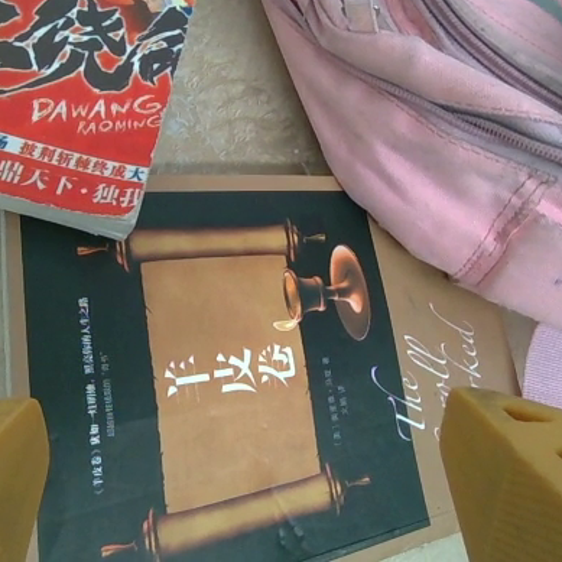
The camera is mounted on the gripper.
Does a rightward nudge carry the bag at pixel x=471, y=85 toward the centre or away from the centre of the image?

Away from the centre.

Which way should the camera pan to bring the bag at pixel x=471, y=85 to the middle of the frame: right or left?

Right.

